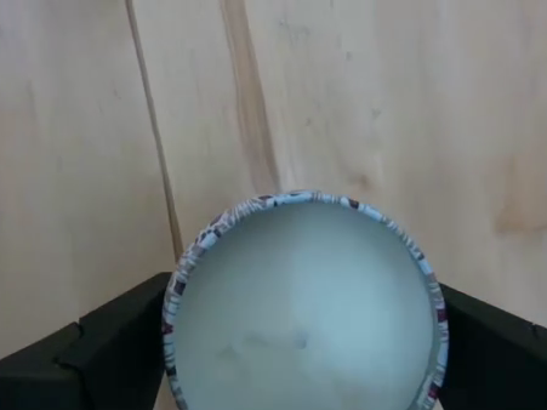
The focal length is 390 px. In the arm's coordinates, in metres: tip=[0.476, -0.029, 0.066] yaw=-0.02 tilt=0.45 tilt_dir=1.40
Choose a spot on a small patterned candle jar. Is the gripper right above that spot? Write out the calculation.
Small patterned candle jar: at (303, 322)
Going straight down, the gripper lands at: (293, 290)
Error right in the image ≈ -0.001 m
Error up in the image ≈ -0.005 m
Image right, in the arm's axes = (cos(yaw), sin(yaw)) = (cos(-0.02), sin(-0.02)) = (1.000, -0.020)
Image up, in the arm's axes = (-sin(yaw), cos(yaw)) = (0.020, 1.000)
Move = error right × image right + error up × image up = -0.001 × (1.000, -0.020) + (-0.005) × (0.020, 1.000) = (-0.001, -0.005) m
Target = tip + move = (0.476, -0.029) + (-0.001, -0.005) = (0.475, -0.034) m
Distance to move = √((-0.001)² + (-0.005)²) = 0.005 m
Lined up (within 0.02 m)? 0.005 < 0.02, so yes
